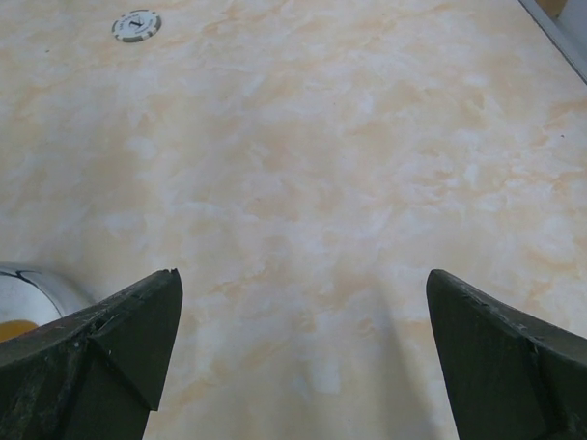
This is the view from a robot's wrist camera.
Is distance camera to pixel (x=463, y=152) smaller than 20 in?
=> yes
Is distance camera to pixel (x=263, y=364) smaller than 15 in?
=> yes
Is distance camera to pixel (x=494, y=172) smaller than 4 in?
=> no
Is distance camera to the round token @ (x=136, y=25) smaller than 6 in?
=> no
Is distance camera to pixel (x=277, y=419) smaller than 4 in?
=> no
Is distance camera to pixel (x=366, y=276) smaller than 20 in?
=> yes
